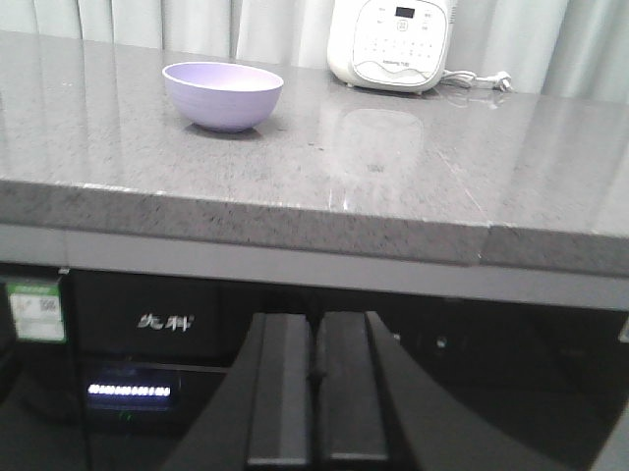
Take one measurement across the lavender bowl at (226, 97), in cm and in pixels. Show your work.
Actual size ~ 11.7 cm
Edge pixels: (167, 93), (276, 101)
Apparent size = sqrt((276 - 167)**2 + (101 - 93)**2) = 109 px
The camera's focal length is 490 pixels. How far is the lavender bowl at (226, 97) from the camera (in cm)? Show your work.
Distance from the camera = focal length * actual size / apparent size = 490 * 11.7 / 109 = 52.6 cm
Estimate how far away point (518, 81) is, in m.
1.02
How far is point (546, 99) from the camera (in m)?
0.97
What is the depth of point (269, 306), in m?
0.48
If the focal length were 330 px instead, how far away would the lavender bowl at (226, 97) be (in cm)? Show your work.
Distance from the camera = focal length * actual size / apparent size = 330 * 11.7 / 109 = 35.4 cm
